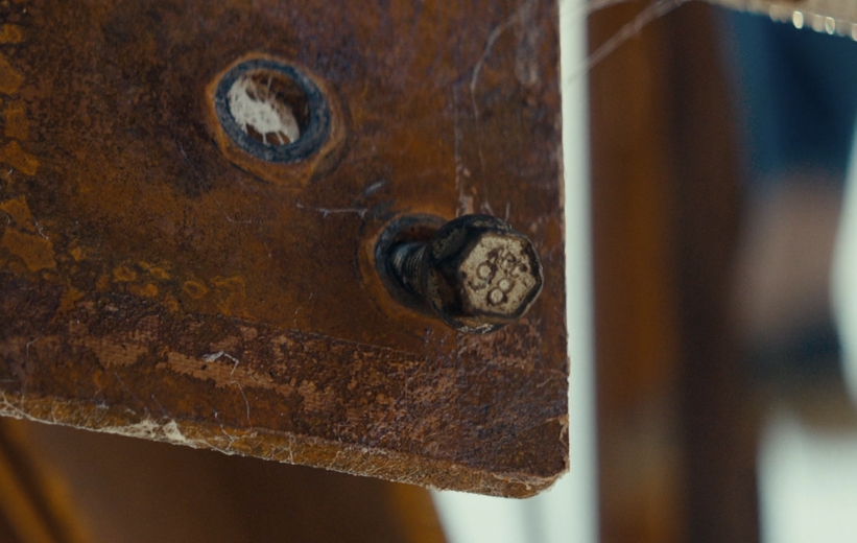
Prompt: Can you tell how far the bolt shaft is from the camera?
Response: 265 millimetres

